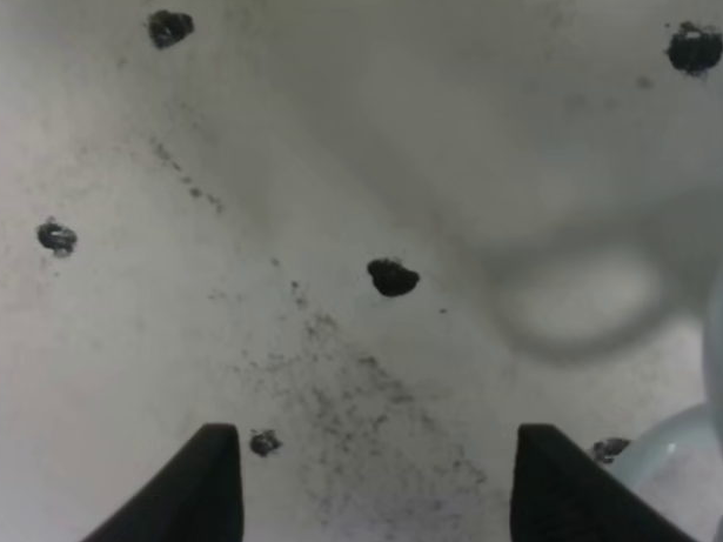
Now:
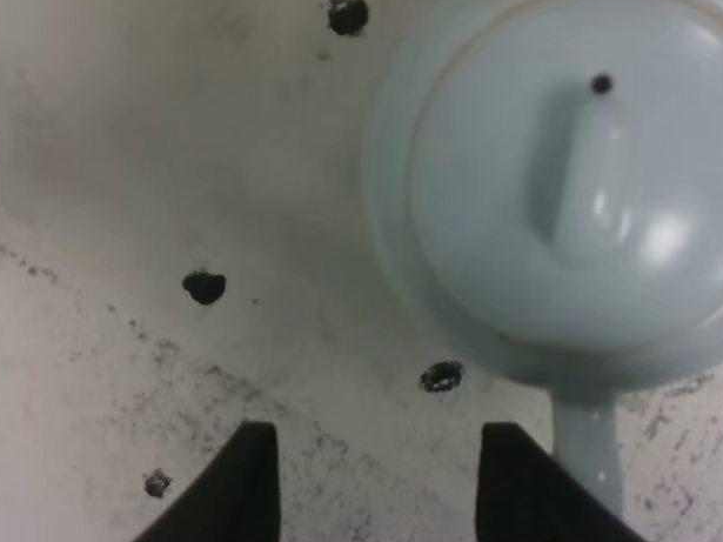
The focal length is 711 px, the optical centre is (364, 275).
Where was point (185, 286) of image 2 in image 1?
[369, 269]
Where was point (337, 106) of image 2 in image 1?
[632, 148]
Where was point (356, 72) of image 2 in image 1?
[672, 119]
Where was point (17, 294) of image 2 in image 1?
[168, 209]
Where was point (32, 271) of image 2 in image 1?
[195, 192]
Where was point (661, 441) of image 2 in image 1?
out of view
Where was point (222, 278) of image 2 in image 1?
[416, 276]
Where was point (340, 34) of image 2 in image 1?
[676, 67]
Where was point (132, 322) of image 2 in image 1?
[294, 284]
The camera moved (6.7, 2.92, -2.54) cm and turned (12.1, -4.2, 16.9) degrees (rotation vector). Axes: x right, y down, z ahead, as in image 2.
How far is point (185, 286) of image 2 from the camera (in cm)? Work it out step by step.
Match in image 1: (369, 269)
Lens distortion: small
Corrected for the turn = (369, 269) rotated by (-12.1, 4.2, -16.9) degrees = (442, 410)
Shift in x = 442 - 185 = 257 px
Pixels from centre = 442 - 364 = 78 px
Depth = (focal length × move right - pixels from centre × move ahead) / shift = (711 × 6.7 - 78 × (-2.54)) / 257 = (4763.7 - (-198.12)) / 257 = 4961.82 / 257 = 19.3 cm
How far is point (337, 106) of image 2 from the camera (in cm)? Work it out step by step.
Match in image 1: (632, 148)
Lens distortion: small
Corrected for the turn = (632, 148) rotated by (-12.1, 4.2, -16.9) degrees = (657, 216)
Shift in x = 657 - 337 = 320 px
Pixels from centre = 657 - 364 = 293 px
Depth = (focal length × move right - pixels from centre × move ahead) / shift = (711 × 6.7 - 293 × (-2.54)) / 320 = (4763.7 - (-744.22)) / 320 = 5507.92 / 320 = 17.2 cm
